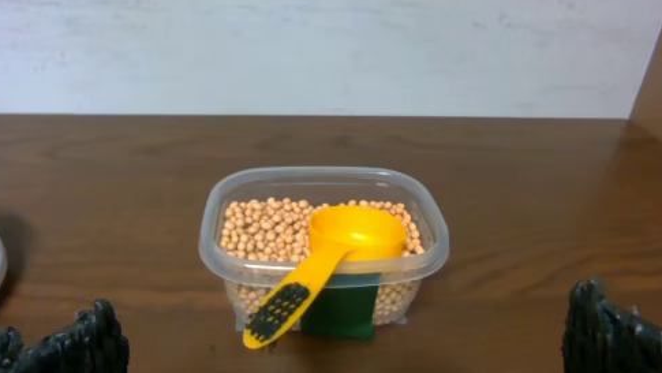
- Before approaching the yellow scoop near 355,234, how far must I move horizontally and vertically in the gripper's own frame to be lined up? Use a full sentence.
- In the tool frame, pointing the fingers straight at the yellow scoop near 355,234 calls for a shift of 15 millimetres to the right and 82 millimetres down.
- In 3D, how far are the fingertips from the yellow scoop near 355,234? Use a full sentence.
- The yellow scoop near 355,234 sits 202 millimetres from the gripper's fingertips.
